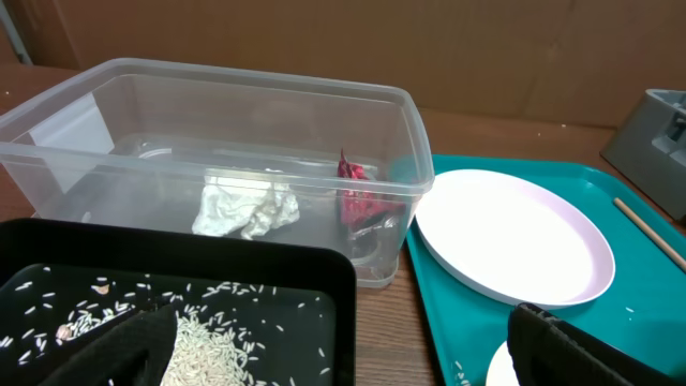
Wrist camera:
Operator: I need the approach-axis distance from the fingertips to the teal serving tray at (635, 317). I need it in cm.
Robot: 14.8
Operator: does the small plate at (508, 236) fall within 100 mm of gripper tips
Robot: No.
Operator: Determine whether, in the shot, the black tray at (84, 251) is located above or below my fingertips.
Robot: Above.
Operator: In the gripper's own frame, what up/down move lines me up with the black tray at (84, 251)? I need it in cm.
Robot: down: 8.5
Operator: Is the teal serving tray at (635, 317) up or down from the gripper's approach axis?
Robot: down
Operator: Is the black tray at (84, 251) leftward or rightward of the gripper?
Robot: left
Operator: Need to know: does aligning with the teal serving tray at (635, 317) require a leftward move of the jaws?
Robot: No.
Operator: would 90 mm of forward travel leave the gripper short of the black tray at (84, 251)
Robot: Yes.
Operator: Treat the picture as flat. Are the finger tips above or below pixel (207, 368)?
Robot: Above.
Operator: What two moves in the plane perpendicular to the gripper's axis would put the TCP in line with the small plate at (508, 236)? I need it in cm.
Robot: right: 16.8, then down: 12.3
